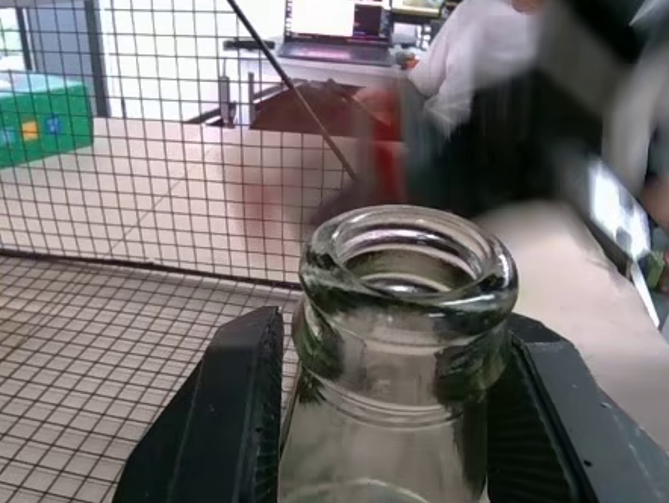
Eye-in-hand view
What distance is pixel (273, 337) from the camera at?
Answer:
89 mm
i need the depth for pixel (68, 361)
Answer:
320 mm
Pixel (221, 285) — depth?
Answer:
405 mm
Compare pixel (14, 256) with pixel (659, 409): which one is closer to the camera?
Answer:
pixel (659, 409)
